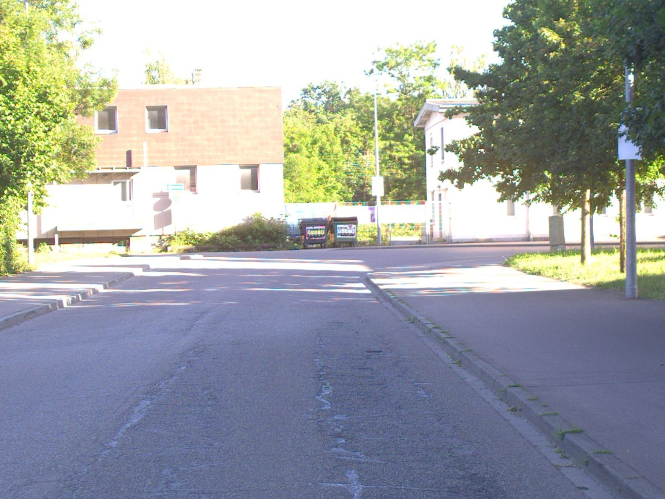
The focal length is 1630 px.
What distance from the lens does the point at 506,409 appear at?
13.8 m

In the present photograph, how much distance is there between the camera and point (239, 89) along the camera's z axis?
75.9 metres

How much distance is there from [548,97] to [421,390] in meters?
16.2

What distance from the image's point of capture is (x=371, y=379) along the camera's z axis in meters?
16.1

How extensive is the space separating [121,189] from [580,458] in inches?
2579

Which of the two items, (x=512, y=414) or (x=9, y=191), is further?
(x=9, y=191)

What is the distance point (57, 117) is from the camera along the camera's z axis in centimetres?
4528

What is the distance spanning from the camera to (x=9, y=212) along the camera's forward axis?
145 feet

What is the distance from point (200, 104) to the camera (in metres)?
75.6

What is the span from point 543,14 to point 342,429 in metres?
25.0

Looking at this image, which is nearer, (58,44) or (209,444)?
(209,444)

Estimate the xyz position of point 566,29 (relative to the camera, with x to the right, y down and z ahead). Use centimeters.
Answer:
(487, -455, 3399)

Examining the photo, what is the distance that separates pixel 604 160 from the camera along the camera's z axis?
2796 centimetres

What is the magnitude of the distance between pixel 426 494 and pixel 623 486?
113cm

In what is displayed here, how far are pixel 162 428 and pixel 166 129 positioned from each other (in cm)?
6411

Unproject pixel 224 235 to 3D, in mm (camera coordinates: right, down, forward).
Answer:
(-4960, -640, 75211)

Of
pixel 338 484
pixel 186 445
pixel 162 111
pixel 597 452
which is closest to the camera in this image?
pixel 338 484

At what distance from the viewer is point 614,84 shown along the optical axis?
2827 cm

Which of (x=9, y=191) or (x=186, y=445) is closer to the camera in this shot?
(x=186, y=445)

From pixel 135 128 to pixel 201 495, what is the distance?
66.8 meters

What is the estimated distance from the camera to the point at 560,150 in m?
29.0

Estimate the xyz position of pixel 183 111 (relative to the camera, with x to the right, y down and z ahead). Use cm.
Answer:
(-694, -636, 7578)

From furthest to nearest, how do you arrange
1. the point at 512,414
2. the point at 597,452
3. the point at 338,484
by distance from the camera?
the point at 512,414 → the point at 597,452 → the point at 338,484
